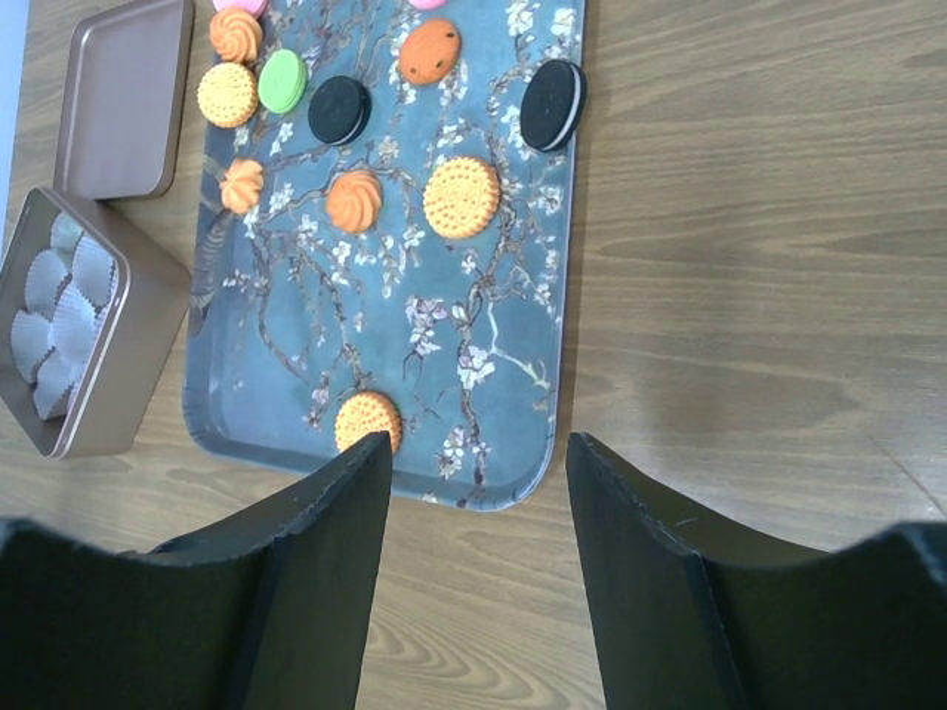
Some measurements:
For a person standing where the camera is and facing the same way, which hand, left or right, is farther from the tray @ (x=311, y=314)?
right
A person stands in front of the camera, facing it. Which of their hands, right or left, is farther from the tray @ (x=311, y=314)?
left
